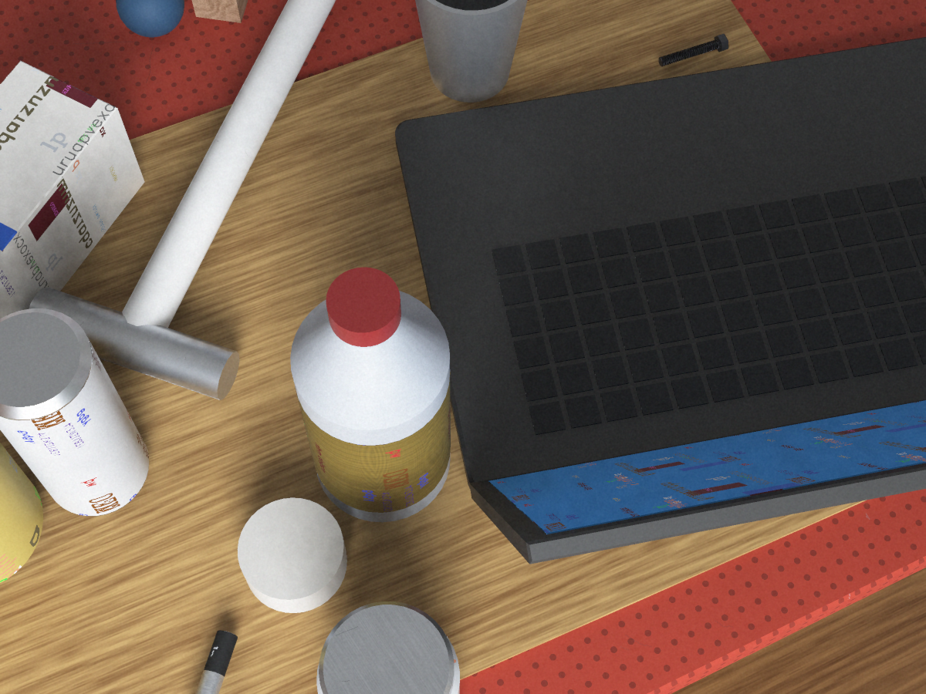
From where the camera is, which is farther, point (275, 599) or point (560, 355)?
point (560, 355)

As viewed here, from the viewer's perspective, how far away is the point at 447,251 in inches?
29.88

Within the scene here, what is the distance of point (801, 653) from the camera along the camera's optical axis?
143.8 cm

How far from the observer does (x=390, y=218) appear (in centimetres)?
78.2

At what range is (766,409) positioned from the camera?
71.9 centimetres

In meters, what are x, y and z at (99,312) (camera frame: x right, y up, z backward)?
(-0.190, 0.018, -0.726)

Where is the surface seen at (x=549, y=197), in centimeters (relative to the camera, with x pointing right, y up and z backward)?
(4.8, 8.4, -77.5)

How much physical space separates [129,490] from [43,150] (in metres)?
0.181

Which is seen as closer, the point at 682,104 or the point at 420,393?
the point at 420,393

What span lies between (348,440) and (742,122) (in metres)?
0.331

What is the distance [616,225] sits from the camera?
2.516 feet

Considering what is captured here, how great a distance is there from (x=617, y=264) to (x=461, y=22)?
0.506 feet

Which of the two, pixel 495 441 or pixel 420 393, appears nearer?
pixel 420 393

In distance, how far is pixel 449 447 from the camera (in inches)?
27.19

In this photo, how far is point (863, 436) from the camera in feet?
2.015

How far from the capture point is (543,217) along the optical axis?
769 millimetres

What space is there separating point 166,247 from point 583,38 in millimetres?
283
